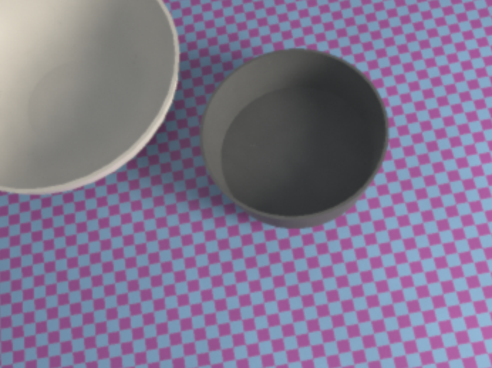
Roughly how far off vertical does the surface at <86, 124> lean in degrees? Approximately 90 degrees
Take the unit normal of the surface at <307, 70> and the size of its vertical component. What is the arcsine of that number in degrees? Approximately 9 degrees
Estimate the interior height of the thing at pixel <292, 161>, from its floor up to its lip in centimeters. Approximately 4.0 cm
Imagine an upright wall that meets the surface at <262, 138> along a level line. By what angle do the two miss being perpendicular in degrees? Approximately 0 degrees
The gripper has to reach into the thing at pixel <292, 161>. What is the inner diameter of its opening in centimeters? Approximately 12.6 cm
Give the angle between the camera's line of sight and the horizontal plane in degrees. Approximately 67 degrees
